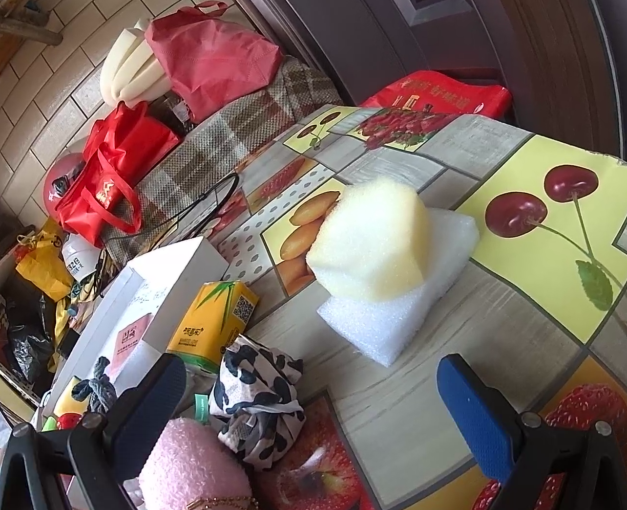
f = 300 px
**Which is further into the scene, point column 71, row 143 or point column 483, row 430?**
point column 71, row 143

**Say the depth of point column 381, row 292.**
13.0 cm

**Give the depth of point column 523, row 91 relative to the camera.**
36.0 cm

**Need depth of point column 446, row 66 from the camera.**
51.2 cm

